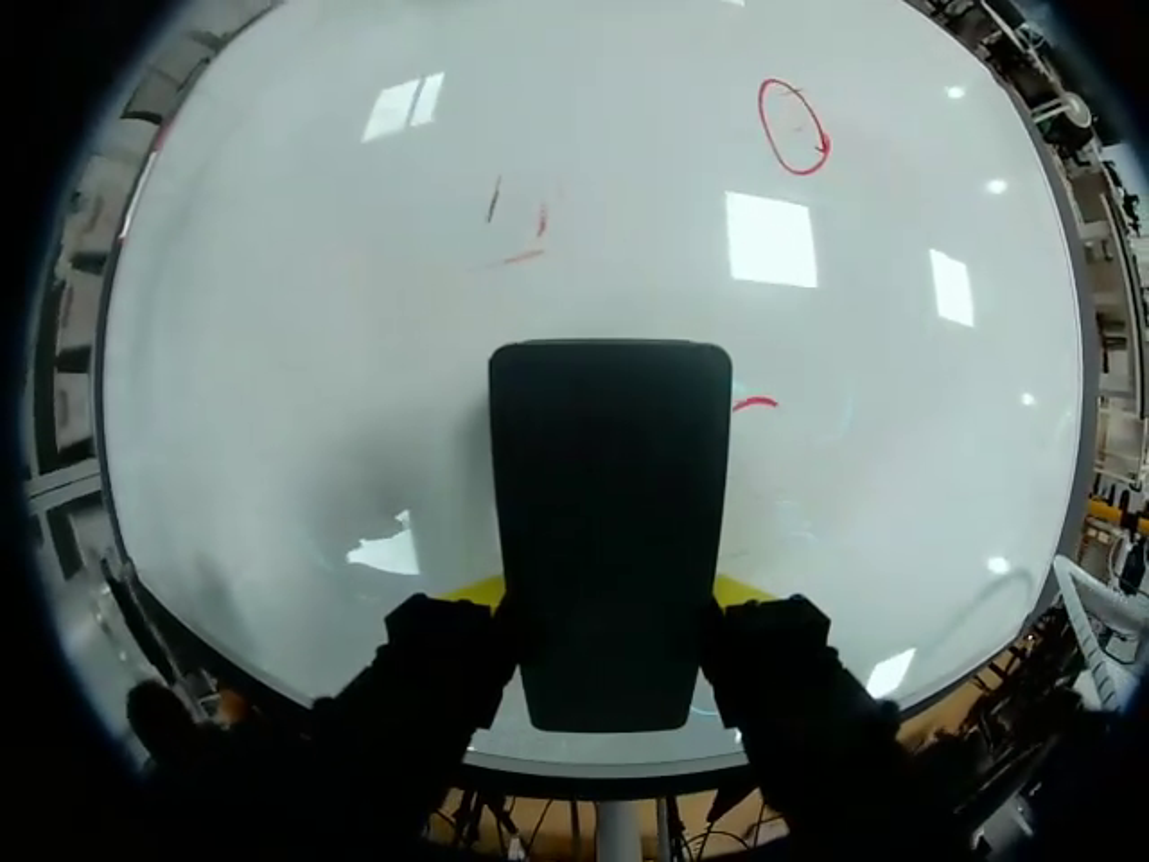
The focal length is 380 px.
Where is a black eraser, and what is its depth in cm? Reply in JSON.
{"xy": [611, 528], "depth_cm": 7.9}
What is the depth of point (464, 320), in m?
0.102
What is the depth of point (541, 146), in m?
0.095
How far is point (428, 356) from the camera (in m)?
0.103
